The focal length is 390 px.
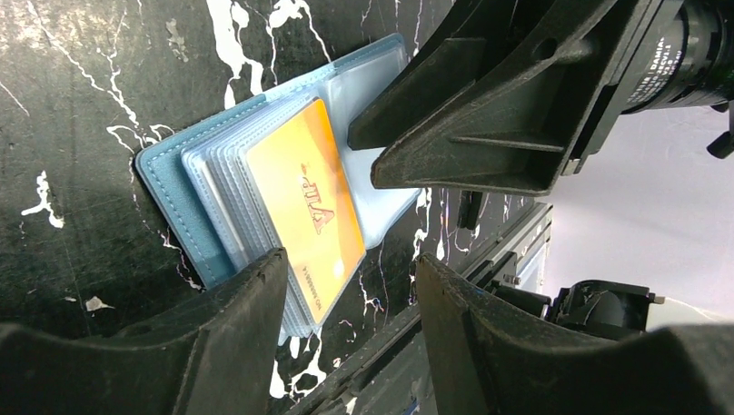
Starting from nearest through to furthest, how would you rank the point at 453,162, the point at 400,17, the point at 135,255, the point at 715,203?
the point at 135,255 < the point at 453,162 < the point at 400,17 < the point at 715,203

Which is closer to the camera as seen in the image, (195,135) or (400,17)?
(195,135)

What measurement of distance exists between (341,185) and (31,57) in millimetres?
118

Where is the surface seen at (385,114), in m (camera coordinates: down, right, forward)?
(-0.044, 0.009, 0.190)

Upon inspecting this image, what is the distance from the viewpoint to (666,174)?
53.8 centimetres

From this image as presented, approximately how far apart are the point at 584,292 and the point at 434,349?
0.315 m

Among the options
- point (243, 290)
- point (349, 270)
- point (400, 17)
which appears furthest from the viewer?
point (400, 17)

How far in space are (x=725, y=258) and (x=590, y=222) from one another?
16.1 centimetres

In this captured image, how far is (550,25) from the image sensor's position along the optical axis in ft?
0.469

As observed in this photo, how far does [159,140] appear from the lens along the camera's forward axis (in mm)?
129

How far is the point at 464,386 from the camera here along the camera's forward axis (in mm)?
86

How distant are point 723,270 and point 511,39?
0.559 meters

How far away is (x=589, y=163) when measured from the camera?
0.588 meters

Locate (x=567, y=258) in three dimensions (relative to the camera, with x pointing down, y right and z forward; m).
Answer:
(0.084, 0.331, 0.654)

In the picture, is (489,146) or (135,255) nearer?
(135,255)

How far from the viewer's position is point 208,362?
71 mm

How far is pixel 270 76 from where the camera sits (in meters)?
0.162

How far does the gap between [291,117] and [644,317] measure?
0.345 meters

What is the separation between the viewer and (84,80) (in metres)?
0.109

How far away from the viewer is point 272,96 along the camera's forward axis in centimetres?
16.1

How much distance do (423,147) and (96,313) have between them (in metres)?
0.129

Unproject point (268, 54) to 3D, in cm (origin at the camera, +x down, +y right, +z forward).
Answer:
(-6.3, -4.0, 16.0)

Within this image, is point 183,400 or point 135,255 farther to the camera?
point 135,255
